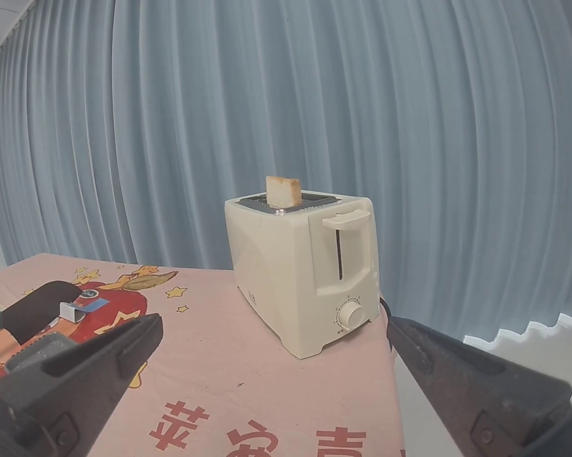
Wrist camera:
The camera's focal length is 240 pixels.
1. I'd like the distance from the camera to the bread at (283, 191). [meters] Reply in plain English.
From the lens, the bread at (283, 191) is about 0.279 m away.
2. The point at (277, 79) — depth in meters? Reply in plain English.
The camera sees the point at (277, 79) at a depth of 0.807 m.
3. Which is at less depth: the point at (186, 94) or the point at (396, 61)? Reply in plain English.
Of the point at (186, 94) and the point at (396, 61), the lower depth value goes to the point at (396, 61).
4. Which of the point at (92, 122) and the point at (266, 362) is at the greater distance from the camera? Reply in plain English.
Of the point at (92, 122) and the point at (266, 362), the more remote from the camera is the point at (92, 122).
5. How far from the camera would you say the point at (469, 67) is in meters? Reply in plain English.
The point at (469, 67) sits 0.642 m from the camera.
6. If I'm looking through this camera, how far away is the point at (283, 119) in meters? Reply in plain English.
The camera sees the point at (283, 119) at a depth of 0.849 m.
